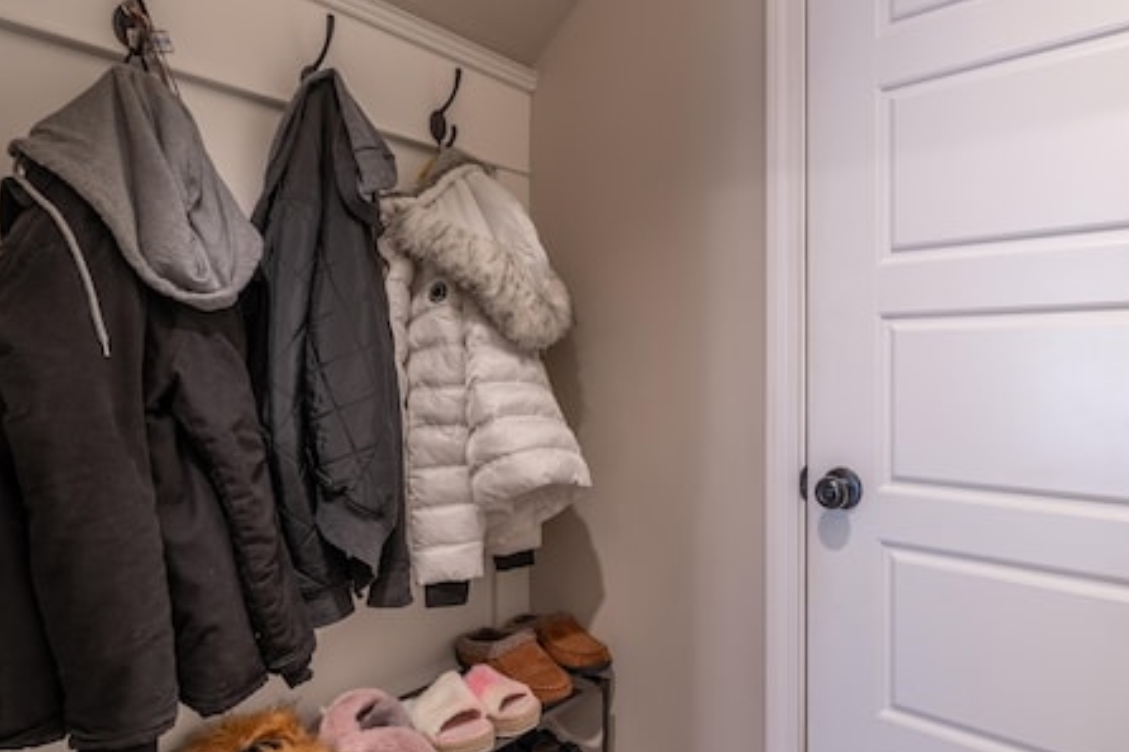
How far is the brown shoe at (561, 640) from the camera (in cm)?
156.1
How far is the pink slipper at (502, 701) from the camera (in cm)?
134.7
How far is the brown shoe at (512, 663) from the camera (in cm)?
148.8
